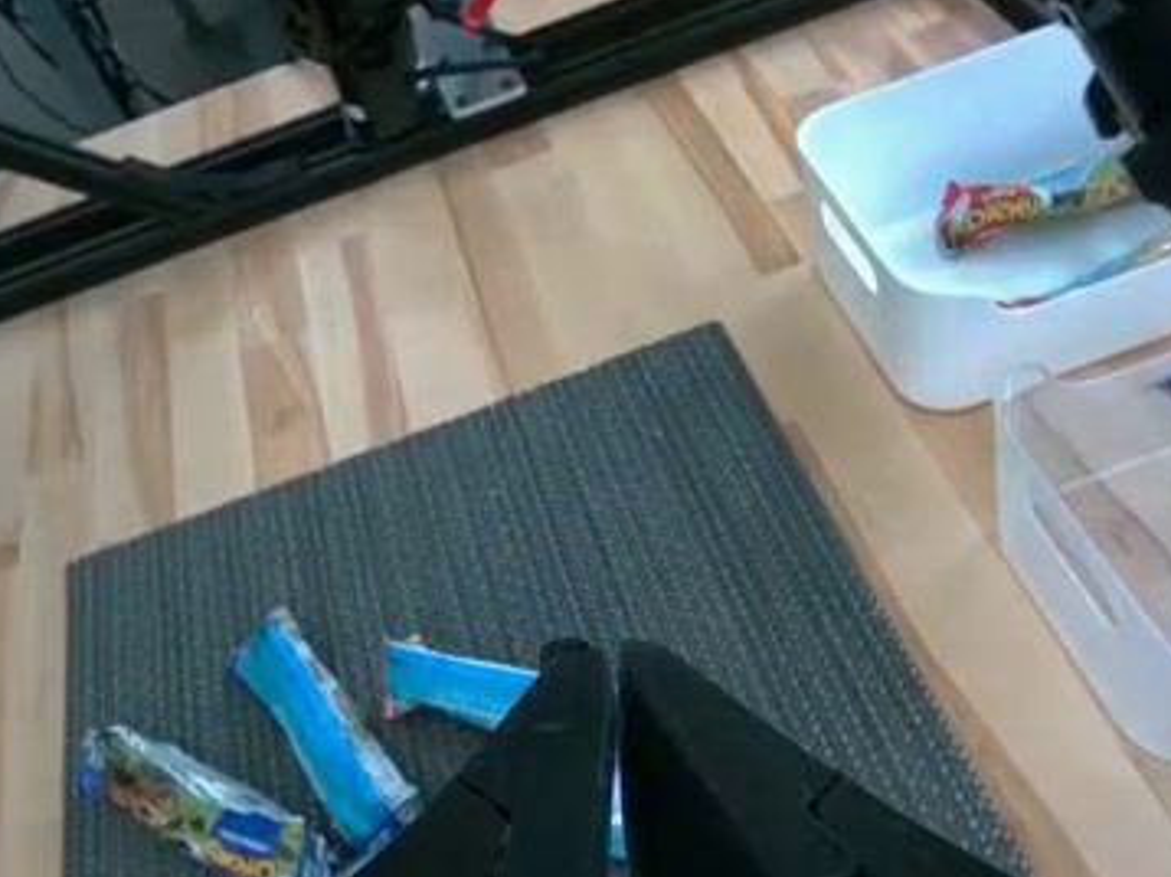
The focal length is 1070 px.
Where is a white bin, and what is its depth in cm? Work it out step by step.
Location: (982, 119)
Edge pixels: (961, 61), (1072, 368)
Size in the image = √((1072 − 961)² + (368 − 61)²) = 326 px
True size ≈ 15.2 cm
Depth = focal length × true size ÷ size in the image = 1070 × 15.2 ÷ 326 = 49.9 cm
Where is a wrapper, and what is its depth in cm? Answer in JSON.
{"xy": [989, 211], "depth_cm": 49.9}
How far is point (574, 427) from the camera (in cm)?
52.1
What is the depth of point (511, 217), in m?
0.628
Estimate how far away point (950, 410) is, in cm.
47.4
